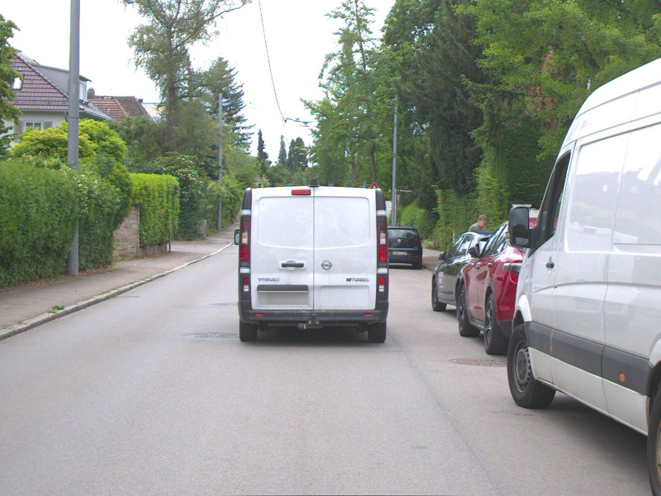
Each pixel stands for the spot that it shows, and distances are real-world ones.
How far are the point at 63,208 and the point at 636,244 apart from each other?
77.2 ft

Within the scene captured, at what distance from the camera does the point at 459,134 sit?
50.0 meters

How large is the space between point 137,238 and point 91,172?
16548 mm

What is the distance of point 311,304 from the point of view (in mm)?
16581

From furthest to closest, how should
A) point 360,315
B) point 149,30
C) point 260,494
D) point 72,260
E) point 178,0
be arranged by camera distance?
point 178,0
point 149,30
point 72,260
point 360,315
point 260,494

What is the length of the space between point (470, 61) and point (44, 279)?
2303cm

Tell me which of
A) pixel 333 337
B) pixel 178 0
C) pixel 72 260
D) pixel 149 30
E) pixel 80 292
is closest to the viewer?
pixel 333 337

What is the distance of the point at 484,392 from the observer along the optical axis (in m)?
12.8

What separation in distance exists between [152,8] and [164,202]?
25.2 metres

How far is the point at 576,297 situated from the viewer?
33.1ft

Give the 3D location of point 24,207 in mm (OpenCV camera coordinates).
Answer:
(-5757, -758, 26616)

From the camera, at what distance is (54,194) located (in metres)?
29.4

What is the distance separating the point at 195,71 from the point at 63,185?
46.6 m

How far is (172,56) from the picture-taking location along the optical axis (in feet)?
247

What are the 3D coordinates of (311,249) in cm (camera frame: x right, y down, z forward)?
(-22, 1, 1657)

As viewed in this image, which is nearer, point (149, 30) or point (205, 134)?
point (149, 30)

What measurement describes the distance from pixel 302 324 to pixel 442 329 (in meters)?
4.17

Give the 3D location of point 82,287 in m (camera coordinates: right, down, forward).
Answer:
(-5.09, 0.81, 29.09)

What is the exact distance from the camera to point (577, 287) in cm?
1001

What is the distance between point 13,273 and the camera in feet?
89.7

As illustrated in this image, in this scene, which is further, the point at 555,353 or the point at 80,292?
the point at 80,292

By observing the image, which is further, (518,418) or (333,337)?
(333,337)

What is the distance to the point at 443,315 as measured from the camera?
23.2m
